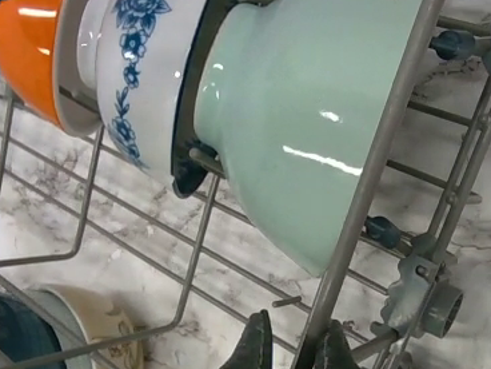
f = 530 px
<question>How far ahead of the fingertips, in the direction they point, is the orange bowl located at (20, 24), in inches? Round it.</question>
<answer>6 in.</answer>
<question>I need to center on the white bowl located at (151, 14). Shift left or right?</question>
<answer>Left.</answer>
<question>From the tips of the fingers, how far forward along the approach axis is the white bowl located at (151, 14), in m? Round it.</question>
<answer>0.11 m.</answer>
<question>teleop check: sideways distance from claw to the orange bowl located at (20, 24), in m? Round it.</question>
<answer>0.14 m left.</answer>
